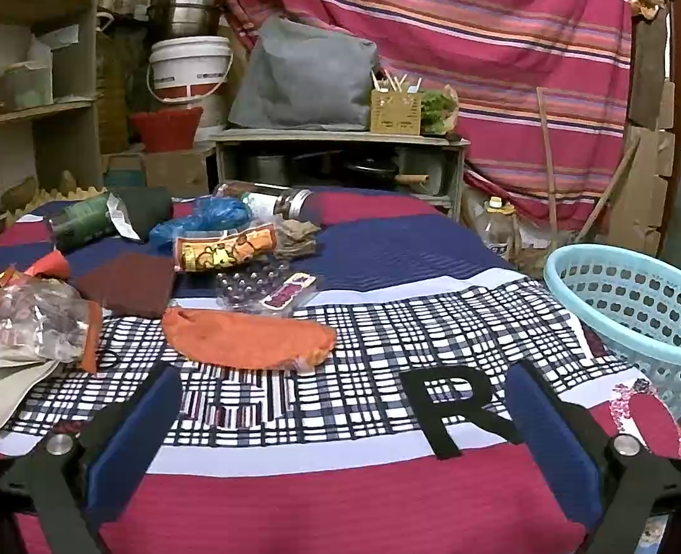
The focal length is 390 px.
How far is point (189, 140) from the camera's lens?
3.520ft

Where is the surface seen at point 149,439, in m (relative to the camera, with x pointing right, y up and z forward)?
(-0.048, -0.042, 0.085)

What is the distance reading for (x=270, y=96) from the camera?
116.5cm

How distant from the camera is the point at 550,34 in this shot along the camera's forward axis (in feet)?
4.088

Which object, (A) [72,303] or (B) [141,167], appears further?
(B) [141,167]

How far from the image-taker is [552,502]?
15.5cm

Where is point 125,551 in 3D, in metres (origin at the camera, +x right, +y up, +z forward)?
(-0.098, -0.129, 0.126)

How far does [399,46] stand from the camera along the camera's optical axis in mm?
1278

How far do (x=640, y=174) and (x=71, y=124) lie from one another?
232.0 cm

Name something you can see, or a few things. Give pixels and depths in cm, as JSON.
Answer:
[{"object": "orange pouch", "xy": [245, 339], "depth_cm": 27.8}, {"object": "light blue basket", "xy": [645, 314], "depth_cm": 40.9}]

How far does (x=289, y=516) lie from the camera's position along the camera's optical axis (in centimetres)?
15.8

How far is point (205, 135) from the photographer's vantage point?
3.917ft

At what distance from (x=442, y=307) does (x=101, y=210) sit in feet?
1.463

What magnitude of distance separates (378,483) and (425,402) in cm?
6.9

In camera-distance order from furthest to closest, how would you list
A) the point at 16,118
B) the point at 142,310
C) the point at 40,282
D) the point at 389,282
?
the point at 16,118
the point at 389,282
the point at 142,310
the point at 40,282

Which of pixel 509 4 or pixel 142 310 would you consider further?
pixel 509 4

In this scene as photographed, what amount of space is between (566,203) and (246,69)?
1.456 meters

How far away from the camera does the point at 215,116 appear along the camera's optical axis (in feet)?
4.045
